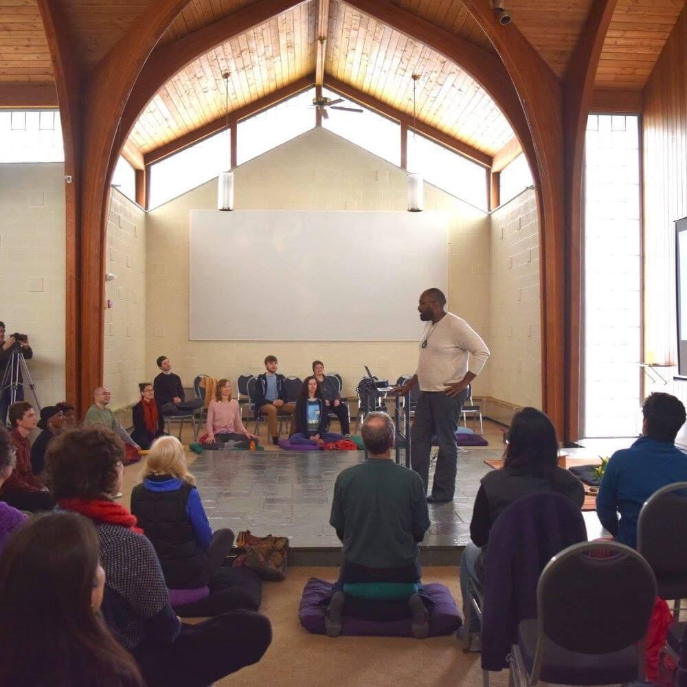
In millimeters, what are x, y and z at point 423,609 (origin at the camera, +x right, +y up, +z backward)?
(326, -1084, -3004)

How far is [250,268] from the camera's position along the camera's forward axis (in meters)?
11.0

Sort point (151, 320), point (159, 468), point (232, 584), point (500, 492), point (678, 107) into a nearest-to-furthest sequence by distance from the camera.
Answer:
point (500, 492) → point (159, 468) → point (232, 584) → point (678, 107) → point (151, 320)

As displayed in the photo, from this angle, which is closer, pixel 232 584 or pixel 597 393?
pixel 232 584

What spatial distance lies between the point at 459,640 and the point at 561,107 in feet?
20.7

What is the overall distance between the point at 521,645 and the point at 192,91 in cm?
901

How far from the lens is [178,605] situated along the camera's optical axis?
119 inches

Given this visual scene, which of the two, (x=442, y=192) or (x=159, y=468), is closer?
(x=159, y=468)

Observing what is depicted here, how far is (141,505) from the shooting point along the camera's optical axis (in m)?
2.89

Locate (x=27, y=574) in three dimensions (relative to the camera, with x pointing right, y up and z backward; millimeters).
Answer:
(-475, -347, -1108)

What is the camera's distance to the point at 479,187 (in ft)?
37.1

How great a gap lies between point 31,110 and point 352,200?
455cm

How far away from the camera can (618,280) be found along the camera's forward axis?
8.41 metres

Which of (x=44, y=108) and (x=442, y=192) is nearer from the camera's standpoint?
(x=44, y=108)

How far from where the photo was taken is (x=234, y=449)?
7965 millimetres

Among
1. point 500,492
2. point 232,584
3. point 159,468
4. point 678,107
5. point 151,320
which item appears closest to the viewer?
point 500,492

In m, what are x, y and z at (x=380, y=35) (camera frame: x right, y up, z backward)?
(0.47, 3.86, -9.25)

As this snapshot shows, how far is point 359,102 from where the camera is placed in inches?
437

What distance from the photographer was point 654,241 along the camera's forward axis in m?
8.12

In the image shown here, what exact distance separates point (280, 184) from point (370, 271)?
1.88 meters

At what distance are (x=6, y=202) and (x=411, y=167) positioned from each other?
225 inches

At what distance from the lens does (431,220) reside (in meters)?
11.2

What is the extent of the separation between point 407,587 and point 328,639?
39 cm
